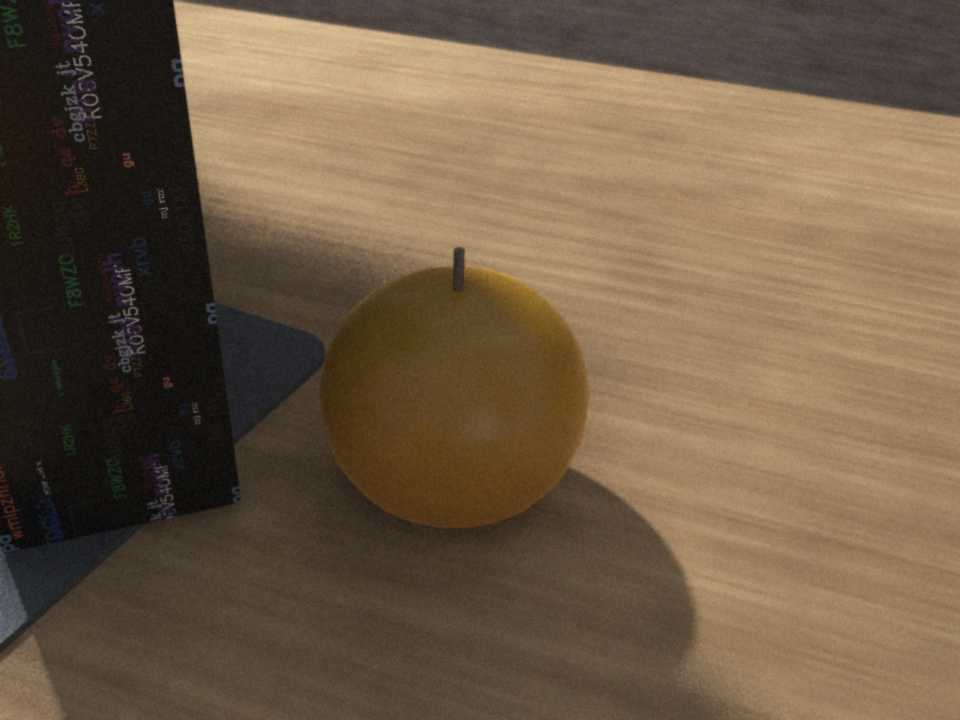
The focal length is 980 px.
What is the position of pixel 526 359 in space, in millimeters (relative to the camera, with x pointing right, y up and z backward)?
(10, 0, -216)

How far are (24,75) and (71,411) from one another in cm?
7.5

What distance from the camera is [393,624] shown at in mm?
222

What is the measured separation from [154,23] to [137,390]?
81 millimetres

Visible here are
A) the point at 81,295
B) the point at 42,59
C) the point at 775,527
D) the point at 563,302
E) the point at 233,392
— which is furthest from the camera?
the point at 563,302

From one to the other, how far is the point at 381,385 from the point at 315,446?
2.57 inches

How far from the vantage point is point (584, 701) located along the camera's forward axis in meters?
0.207

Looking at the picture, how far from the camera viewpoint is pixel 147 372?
0.218 metres

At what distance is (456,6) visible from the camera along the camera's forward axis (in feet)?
8.728

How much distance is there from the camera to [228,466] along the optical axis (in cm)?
24.0

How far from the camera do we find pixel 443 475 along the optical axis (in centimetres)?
21.4

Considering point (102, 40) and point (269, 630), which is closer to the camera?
point (102, 40)

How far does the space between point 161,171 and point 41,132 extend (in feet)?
0.074

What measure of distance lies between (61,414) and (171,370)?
25 mm

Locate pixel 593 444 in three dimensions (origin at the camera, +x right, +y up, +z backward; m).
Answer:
(0.032, -0.024, -0.277)

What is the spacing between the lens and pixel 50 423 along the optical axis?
21.6 cm

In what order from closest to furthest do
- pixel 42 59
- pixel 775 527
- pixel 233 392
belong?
pixel 42 59, pixel 775 527, pixel 233 392

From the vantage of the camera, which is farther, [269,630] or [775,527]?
[775,527]

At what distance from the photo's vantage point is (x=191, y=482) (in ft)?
0.783

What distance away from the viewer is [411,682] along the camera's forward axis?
209 mm

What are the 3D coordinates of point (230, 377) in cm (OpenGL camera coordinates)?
(-7.4, -0.5, -29.3)

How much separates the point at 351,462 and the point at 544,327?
5.4 cm

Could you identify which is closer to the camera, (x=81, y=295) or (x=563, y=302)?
(x=81, y=295)
